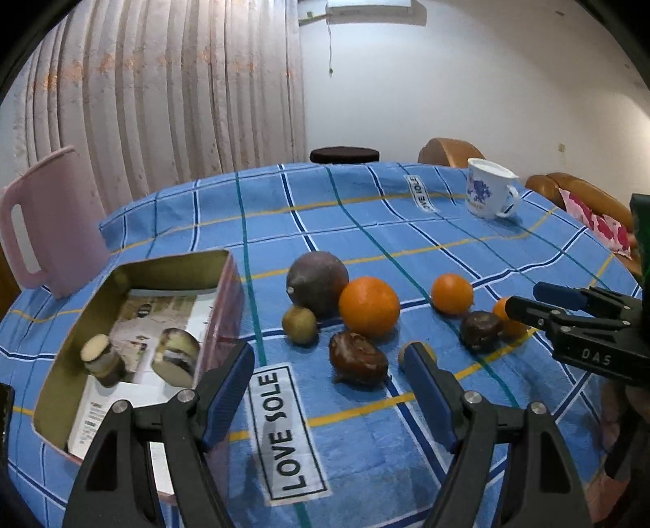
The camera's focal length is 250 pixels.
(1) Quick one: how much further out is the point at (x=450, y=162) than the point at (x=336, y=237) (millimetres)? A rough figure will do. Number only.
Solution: 838
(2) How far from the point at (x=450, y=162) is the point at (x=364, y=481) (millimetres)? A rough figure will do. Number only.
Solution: 1454
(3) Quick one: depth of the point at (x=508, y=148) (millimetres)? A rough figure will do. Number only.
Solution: 1826
